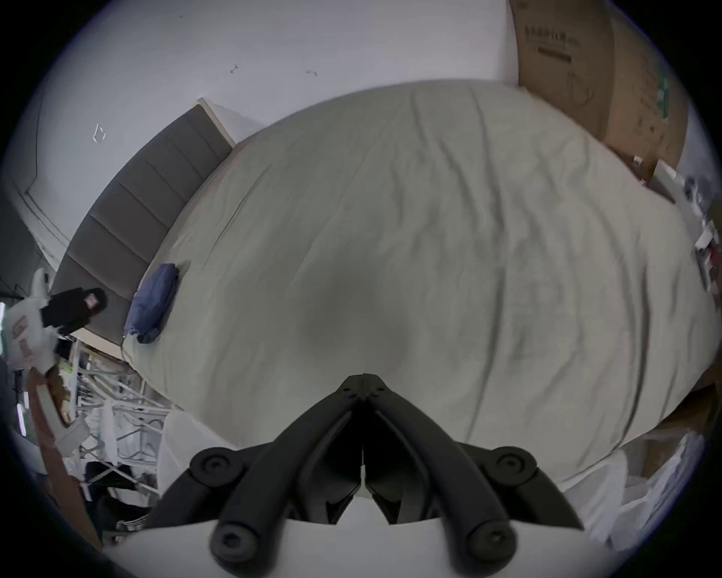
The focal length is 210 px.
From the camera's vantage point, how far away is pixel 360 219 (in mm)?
260

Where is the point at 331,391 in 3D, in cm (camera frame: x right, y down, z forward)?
(-2.7, 9.2, 17.7)

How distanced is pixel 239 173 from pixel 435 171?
577 millimetres

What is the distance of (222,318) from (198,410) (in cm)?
13.9

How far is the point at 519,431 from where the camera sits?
0.115 m

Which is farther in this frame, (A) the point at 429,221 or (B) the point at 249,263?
(B) the point at 249,263

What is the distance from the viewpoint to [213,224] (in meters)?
0.412

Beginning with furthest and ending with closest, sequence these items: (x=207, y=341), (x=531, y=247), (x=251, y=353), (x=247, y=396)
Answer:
(x=207, y=341)
(x=251, y=353)
(x=247, y=396)
(x=531, y=247)

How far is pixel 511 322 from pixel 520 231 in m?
0.106

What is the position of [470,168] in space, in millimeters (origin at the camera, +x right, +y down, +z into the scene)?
(157, -173, 247)

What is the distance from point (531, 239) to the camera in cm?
17.9

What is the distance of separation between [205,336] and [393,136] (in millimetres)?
478

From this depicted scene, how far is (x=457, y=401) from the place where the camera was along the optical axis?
0.144m

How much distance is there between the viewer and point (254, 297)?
25.8 cm

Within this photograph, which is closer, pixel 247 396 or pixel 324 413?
pixel 324 413

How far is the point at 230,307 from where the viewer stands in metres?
0.266

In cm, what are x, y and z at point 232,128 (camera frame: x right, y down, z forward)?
(-71.7, -90.0, 82.7)

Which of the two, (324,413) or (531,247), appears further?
(531,247)

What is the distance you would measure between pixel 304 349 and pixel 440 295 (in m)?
0.143

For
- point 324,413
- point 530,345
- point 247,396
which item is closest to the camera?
point 324,413

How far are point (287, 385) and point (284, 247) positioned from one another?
7.13 inches

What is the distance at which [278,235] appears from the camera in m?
0.298

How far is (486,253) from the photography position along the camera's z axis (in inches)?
7.48
